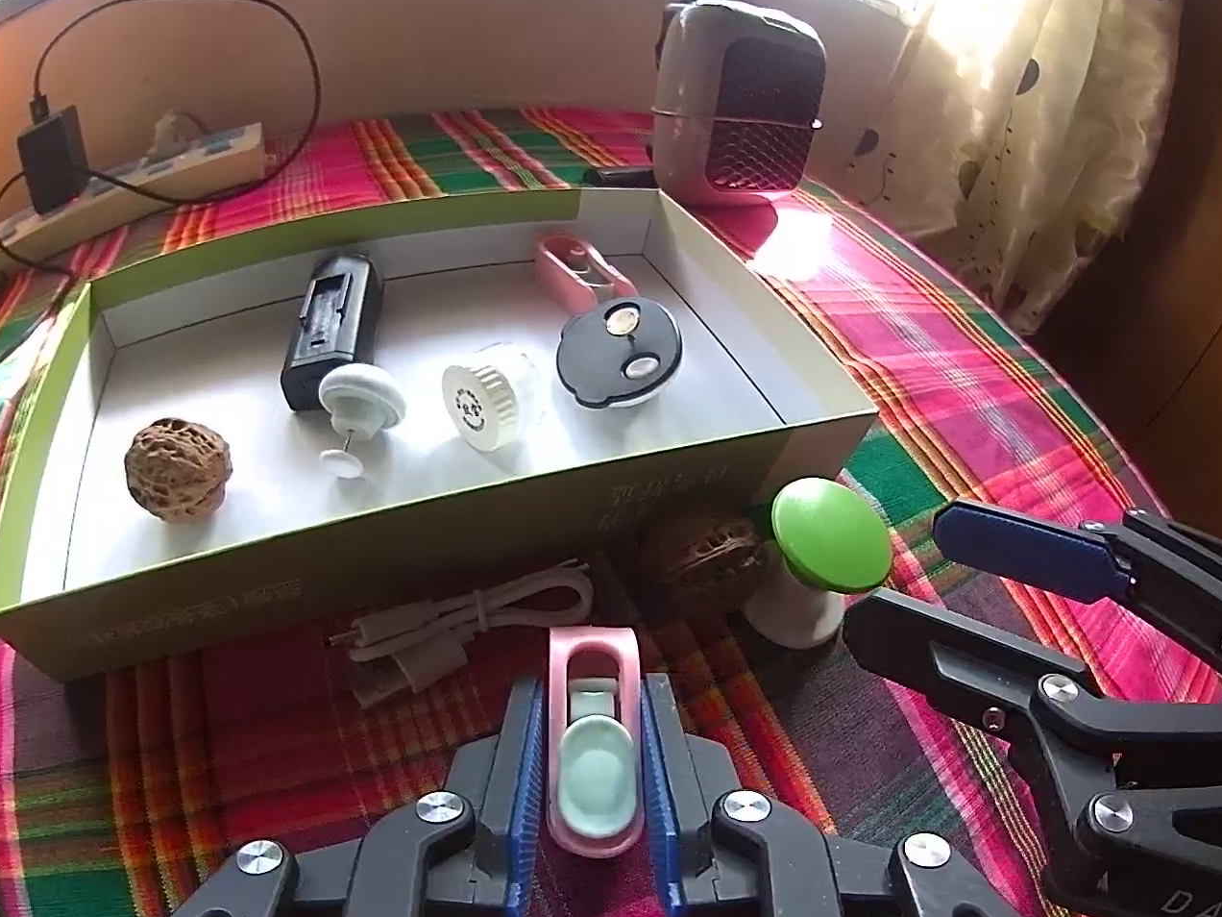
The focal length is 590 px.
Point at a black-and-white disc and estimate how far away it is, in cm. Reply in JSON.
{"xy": [620, 356], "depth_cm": 17.8}
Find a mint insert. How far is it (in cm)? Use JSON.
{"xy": [594, 755], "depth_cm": 10.3}
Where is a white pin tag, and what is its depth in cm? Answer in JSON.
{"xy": [360, 408], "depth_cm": 14.9}
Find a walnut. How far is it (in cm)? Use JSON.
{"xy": [178, 471], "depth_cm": 12.0}
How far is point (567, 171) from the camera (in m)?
0.32
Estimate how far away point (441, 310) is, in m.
0.20
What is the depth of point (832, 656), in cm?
14.8
